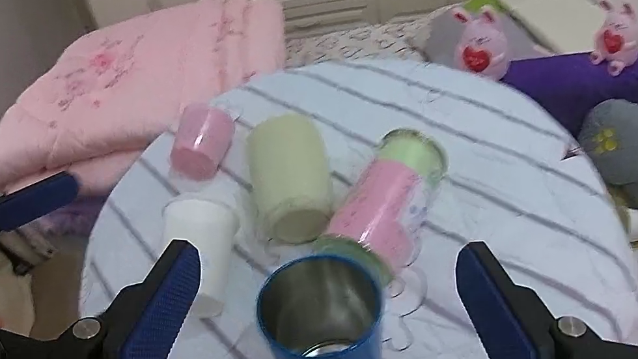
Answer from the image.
**Question:** Quick check: width of the small pink cup at pixel (204, 127)?
**Answer:** About 6.3cm.

**Question:** Find the depth of the white paper cup at pixel (208, 224).
**Answer:** About 31.6cm.

**Question:** Tell me how far it is between the white paper cup at pixel (208, 224) and the small pink cup at pixel (204, 127).
**Answer:** About 15.3cm.

**Question:** What's the depth to the small pink cup at pixel (204, 127)?
**Answer:** About 43.7cm.

